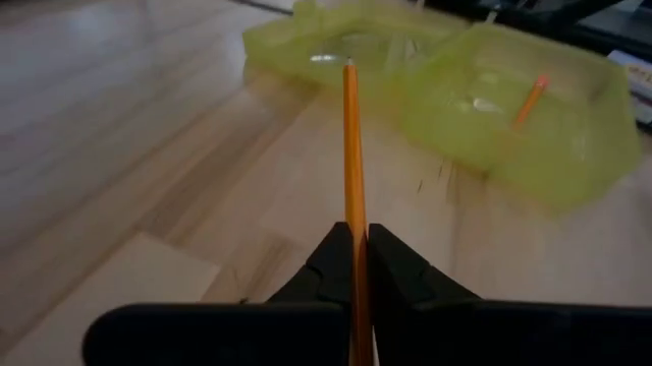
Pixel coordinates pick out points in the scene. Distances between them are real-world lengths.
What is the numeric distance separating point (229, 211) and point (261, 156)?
0.154 ft

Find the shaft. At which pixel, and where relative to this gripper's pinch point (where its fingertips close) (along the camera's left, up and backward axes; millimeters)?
[356,233], offset (2, 5, 12)

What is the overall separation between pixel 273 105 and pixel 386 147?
87 mm

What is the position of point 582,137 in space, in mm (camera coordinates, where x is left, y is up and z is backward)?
(-221, 42, -284)

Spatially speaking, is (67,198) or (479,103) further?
(479,103)

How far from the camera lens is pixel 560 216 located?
0.206 metres

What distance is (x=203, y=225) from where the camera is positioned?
0.153 meters

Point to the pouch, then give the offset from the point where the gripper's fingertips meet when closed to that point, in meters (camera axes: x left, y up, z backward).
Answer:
[479, 102], offset (-0.129, 0.096, -0.192)

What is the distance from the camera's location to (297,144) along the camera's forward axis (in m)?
0.210

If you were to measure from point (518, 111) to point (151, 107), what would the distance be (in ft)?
0.987

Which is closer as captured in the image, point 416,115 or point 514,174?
point 514,174

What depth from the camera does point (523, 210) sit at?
0.202 m

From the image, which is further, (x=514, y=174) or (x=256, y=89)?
(x=256, y=89)

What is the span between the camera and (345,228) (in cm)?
10.1

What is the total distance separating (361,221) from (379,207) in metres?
0.083

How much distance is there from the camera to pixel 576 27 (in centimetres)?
47.6

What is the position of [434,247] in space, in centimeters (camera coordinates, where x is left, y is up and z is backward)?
(-5.4, -3.2, -16.8)

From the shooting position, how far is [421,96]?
287mm

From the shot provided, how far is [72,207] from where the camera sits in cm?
14.7
